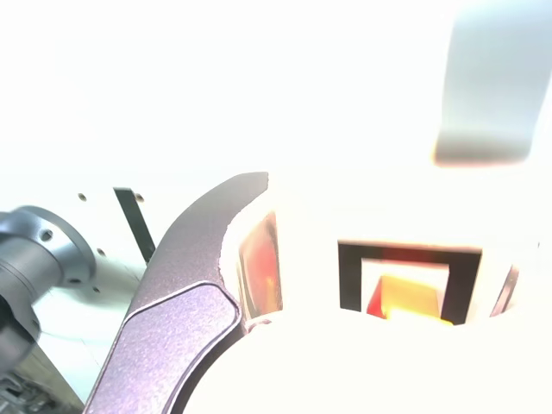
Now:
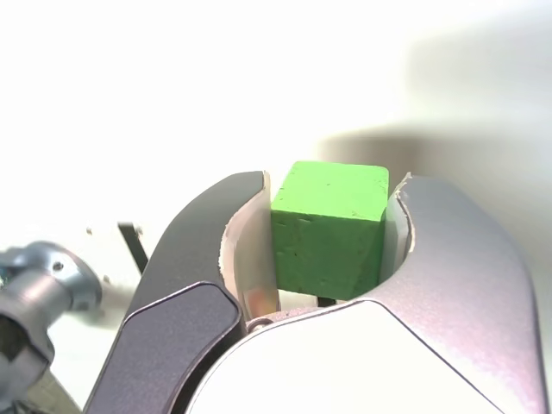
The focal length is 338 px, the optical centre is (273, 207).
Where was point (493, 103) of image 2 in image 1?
out of view
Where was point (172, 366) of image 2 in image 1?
on the gripper
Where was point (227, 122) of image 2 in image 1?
[249, 64]
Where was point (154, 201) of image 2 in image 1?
[158, 162]
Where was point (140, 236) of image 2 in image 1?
[139, 203]
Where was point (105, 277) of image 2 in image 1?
[99, 250]
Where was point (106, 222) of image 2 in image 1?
[102, 185]
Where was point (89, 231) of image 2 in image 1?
[82, 196]
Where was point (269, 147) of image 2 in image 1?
[299, 97]
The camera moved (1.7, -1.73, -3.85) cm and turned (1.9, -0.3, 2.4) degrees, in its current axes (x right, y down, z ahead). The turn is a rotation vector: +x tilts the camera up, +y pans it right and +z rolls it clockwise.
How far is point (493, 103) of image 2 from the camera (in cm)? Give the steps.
Match in image 1: out of view, so can't triangulate
Depth by eye ≈ 19.6 cm
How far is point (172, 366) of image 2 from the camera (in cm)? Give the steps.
Match in image 1: it moves with the camera, so can't triangulate
Depth by eye ≈ 6.1 cm
